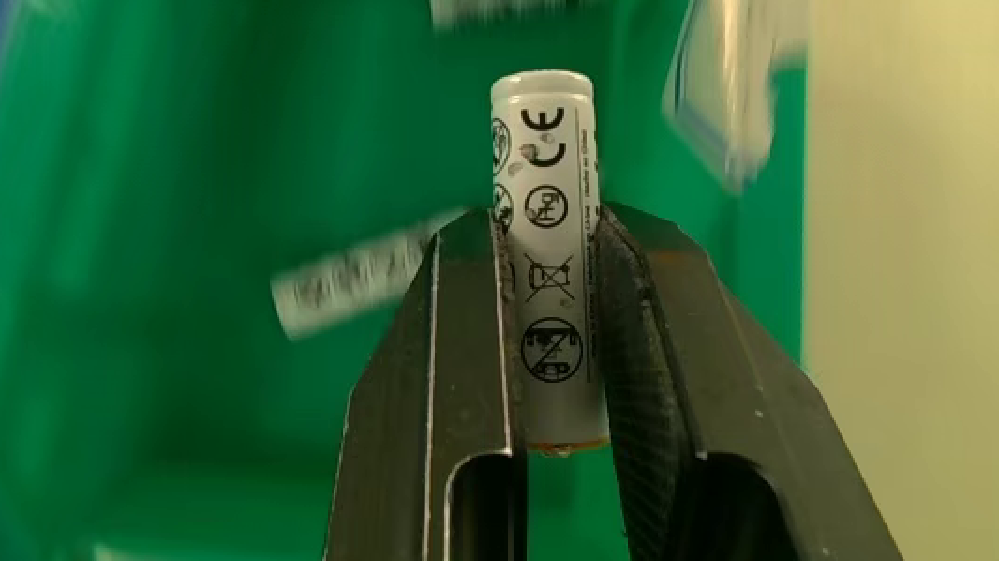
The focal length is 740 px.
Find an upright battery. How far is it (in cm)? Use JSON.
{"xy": [544, 244], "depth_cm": 8.8}
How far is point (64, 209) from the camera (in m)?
0.112
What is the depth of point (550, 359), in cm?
8.6
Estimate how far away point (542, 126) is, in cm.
9.2
